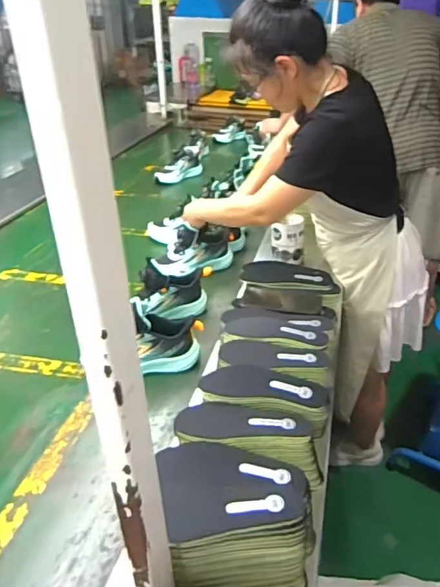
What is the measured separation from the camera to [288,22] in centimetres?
89.3

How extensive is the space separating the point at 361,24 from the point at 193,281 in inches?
47.96

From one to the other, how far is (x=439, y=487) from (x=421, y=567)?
240mm

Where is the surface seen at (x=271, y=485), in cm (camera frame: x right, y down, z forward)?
(6.3, 21.3, 58.7)

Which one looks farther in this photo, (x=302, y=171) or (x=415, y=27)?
(x=415, y=27)

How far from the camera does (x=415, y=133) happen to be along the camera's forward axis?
63.65 inches

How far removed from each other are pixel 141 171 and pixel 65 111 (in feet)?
5.864

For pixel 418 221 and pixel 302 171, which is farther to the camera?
pixel 418 221

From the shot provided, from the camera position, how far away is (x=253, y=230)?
144.9cm

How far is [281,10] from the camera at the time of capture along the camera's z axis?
0.893 metres

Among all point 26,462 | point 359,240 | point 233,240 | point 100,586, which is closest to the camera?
point 100,586

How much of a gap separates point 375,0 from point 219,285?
4.181 feet

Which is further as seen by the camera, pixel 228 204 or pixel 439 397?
pixel 439 397

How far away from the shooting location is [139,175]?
1.946m

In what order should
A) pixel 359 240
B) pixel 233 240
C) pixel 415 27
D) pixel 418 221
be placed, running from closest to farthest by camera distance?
pixel 359 240 < pixel 233 240 < pixel 415 27 < pixel 418 221

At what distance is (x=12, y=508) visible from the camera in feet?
2.440

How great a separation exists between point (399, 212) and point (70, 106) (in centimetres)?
101.5

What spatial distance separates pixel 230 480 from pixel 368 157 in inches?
29.00

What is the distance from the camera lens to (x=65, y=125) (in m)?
0.254

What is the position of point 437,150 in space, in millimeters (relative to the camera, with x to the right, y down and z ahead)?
(793, -528, 1640)

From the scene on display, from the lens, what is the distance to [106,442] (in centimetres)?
37.9

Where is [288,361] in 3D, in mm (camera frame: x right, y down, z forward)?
(112, 99, 777)

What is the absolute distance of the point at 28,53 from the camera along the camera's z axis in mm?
236
